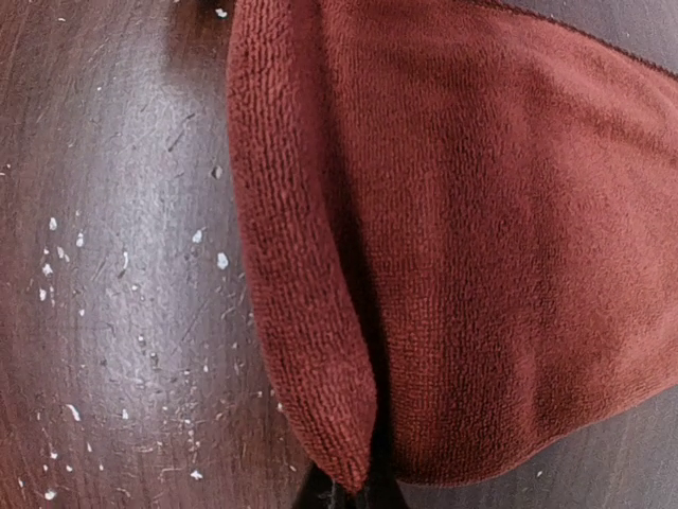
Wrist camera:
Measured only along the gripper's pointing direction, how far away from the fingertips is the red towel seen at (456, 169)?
The red towel seen at (456, 169) is 0.031 metres ahead.
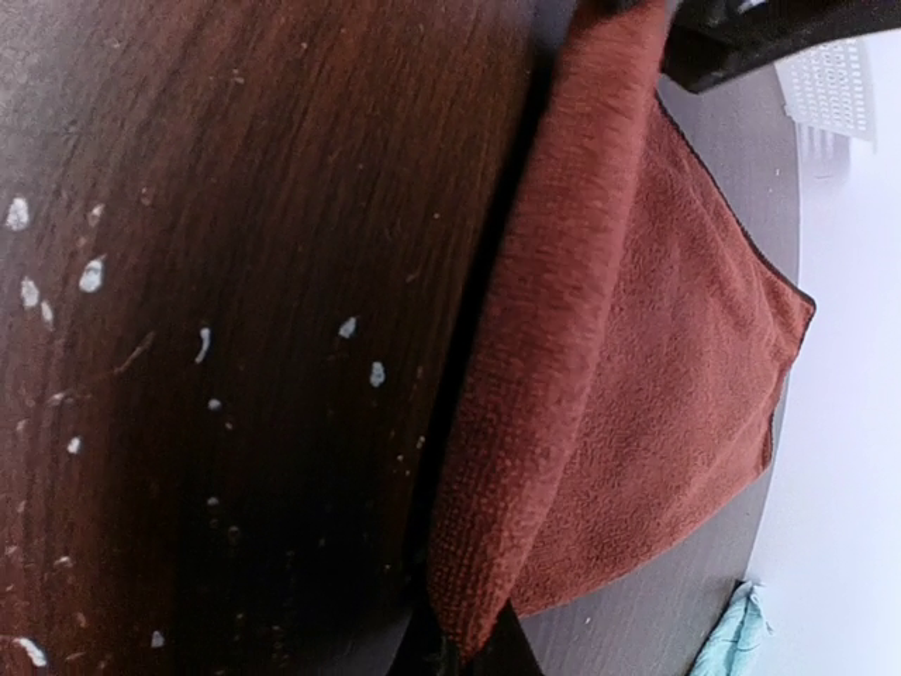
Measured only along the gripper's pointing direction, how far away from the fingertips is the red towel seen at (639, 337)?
The red towel seen at (639, 337) is 0.062 metres ahead.
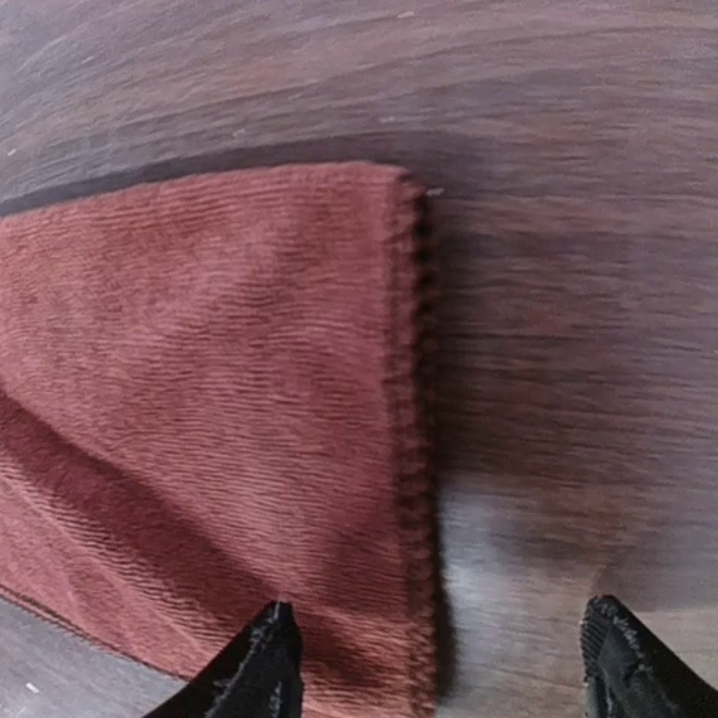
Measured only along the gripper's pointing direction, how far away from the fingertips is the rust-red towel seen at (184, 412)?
The rust-red towel seen at (184, 412) is 0.026 metres ahead.
